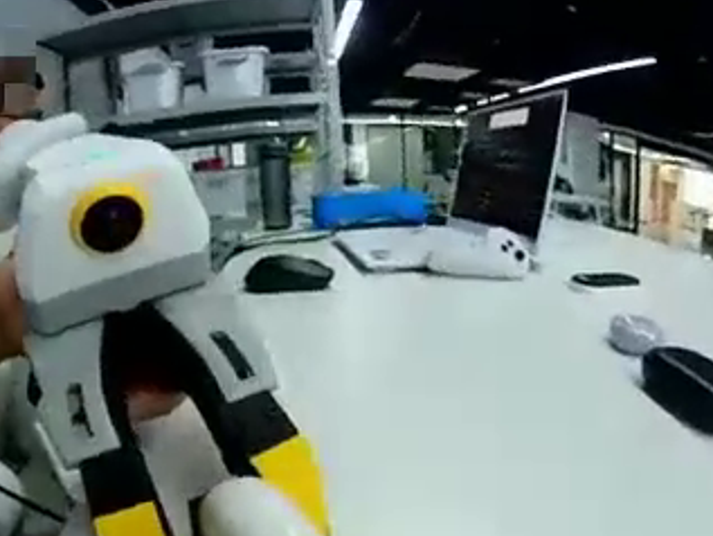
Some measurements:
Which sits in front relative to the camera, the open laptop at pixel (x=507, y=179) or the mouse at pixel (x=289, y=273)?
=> mouse
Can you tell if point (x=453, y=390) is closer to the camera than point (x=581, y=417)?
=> no
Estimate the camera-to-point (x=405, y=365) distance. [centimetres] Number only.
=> 31.1
